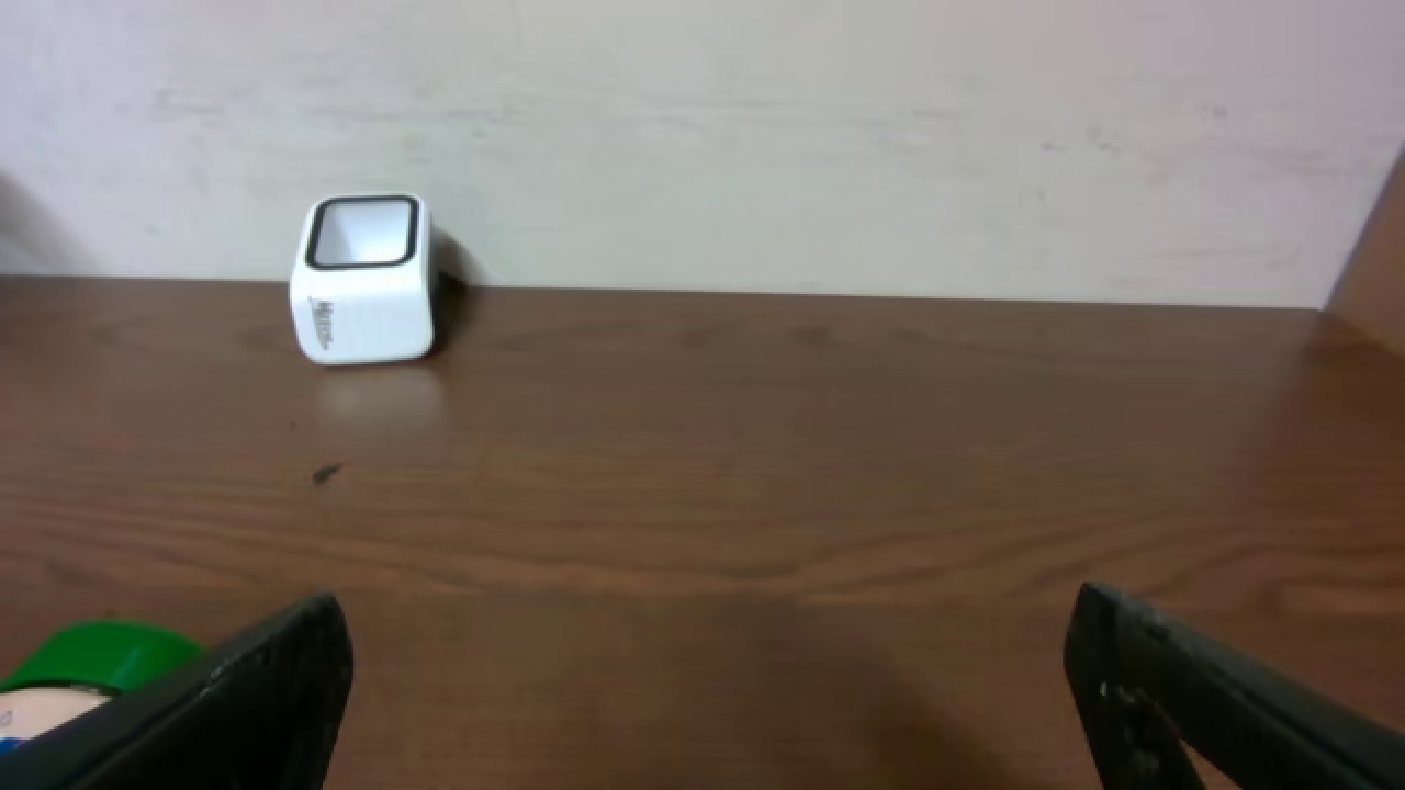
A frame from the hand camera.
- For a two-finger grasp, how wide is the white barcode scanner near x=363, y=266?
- Maybe 0.09 meters.
